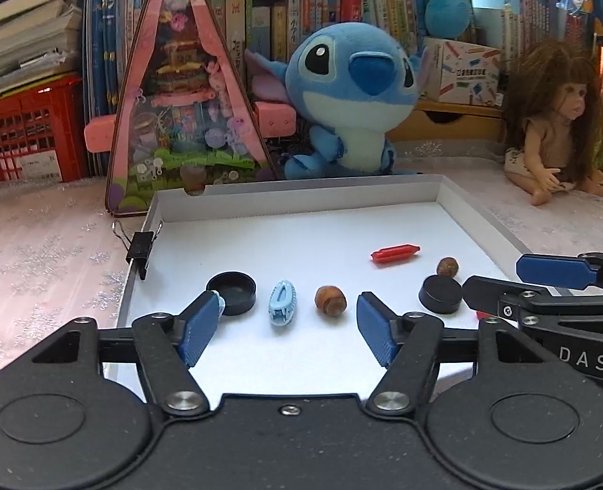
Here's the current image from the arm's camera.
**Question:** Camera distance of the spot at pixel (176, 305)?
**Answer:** 22.9 cm.

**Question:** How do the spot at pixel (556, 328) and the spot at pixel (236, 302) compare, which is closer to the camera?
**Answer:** The spot at pixel (556, 328).

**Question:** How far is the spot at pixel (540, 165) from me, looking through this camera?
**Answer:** 38.9 cm.

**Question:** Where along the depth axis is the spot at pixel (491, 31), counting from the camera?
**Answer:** 43.2 cm.

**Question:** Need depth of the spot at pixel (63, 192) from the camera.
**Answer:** 34.8 cm.

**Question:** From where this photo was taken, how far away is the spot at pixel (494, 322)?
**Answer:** 9.3 cm.

